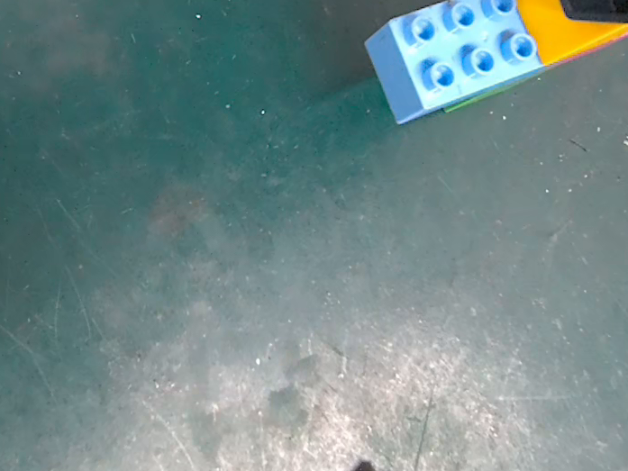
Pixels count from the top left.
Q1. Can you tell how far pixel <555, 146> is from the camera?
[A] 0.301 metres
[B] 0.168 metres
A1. [A]

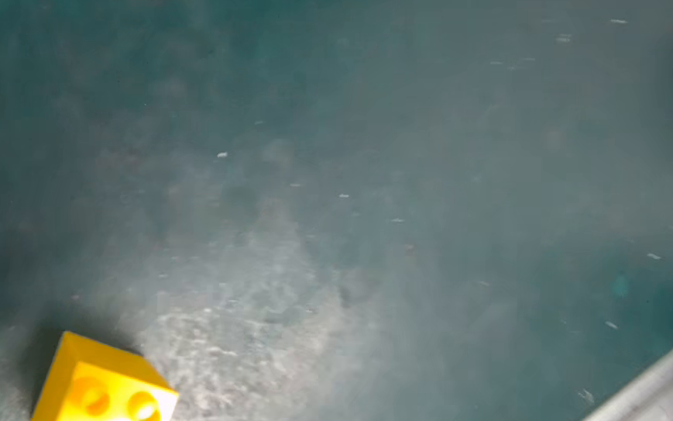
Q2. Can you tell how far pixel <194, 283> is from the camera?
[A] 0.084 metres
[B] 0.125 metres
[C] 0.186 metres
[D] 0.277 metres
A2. [C]

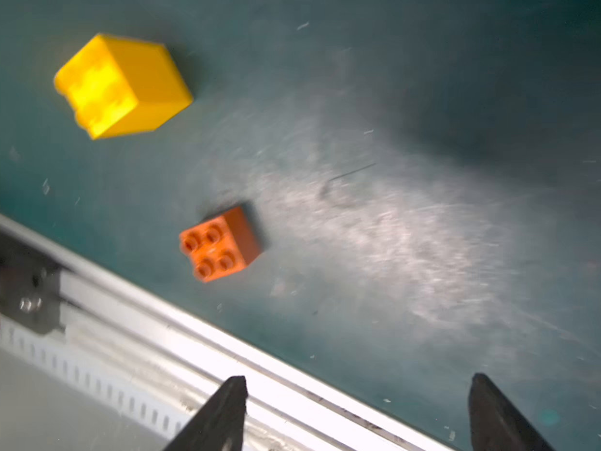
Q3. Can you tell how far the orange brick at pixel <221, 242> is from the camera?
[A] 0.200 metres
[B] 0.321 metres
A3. [A]

